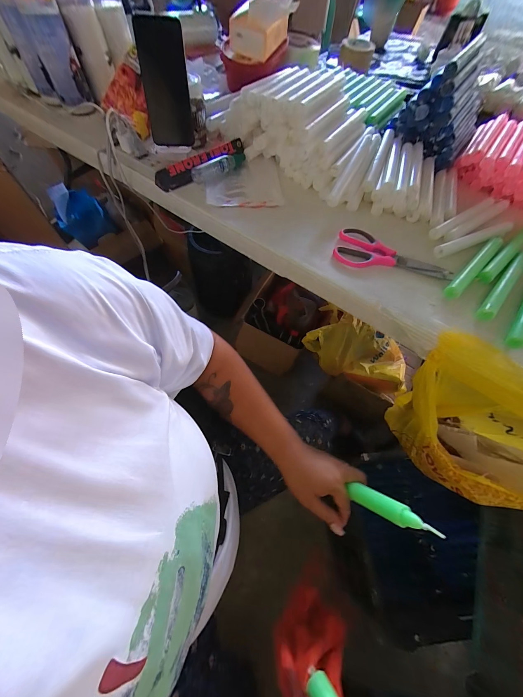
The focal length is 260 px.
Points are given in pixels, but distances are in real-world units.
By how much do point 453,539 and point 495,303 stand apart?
0.715 meters

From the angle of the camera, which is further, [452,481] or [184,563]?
[452,481]

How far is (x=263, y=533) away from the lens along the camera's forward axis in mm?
840

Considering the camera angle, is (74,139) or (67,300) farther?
(74,139)

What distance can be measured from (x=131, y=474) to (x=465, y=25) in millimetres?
1863

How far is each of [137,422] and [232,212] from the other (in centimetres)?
44.6

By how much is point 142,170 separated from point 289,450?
0.600 m

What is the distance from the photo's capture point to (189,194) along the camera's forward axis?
0.508m

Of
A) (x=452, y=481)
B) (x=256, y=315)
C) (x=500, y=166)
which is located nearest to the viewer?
(x=452, y=481)

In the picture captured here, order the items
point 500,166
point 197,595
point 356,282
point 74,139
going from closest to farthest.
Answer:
point 197,595, point 356,282, point 500,166, point 74,139

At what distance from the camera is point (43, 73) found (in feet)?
1.973

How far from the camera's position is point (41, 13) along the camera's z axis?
0.542 metres

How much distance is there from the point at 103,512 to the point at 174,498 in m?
0.049

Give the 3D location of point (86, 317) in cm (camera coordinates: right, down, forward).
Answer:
(-11.7, -2.1, 17.2)

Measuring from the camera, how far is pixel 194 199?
50.5 centimetres

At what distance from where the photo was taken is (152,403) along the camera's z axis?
0.206 meters

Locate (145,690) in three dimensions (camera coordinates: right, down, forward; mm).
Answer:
(-68, 200, 150)

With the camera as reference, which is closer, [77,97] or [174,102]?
[174,102]

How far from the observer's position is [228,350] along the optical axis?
37.8cm

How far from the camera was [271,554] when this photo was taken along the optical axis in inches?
31.81

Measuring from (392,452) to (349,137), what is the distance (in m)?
0.796

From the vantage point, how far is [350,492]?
0.348m

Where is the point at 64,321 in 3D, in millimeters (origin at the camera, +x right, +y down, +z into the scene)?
(-124, -17, 162)
